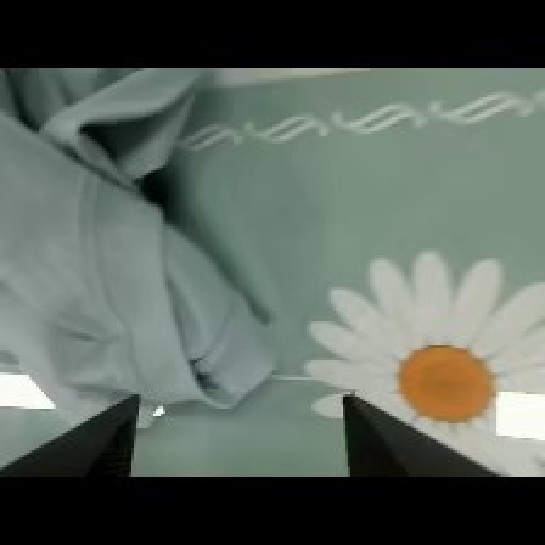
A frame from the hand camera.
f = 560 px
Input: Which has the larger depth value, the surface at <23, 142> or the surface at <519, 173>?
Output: The surface at <23, 142>.
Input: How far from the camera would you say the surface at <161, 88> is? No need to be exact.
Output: Approximately 23cm.
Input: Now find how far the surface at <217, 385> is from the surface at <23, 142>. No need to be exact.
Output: Approximately 15cm.
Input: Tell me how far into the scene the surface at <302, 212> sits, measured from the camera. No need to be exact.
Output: Approximately 24cm.
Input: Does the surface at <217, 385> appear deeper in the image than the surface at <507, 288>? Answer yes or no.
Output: Yes.
